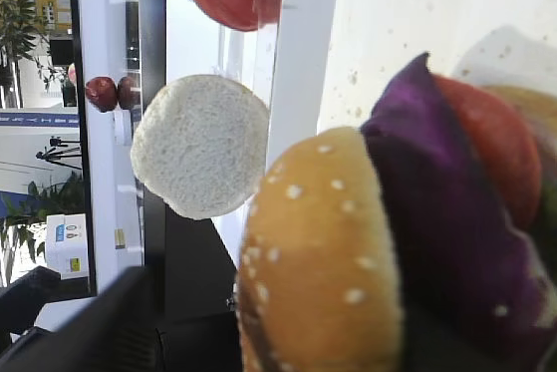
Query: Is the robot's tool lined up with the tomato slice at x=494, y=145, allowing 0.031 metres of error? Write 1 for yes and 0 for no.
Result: 0
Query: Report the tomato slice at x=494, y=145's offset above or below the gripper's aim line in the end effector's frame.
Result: up 0.039 metres
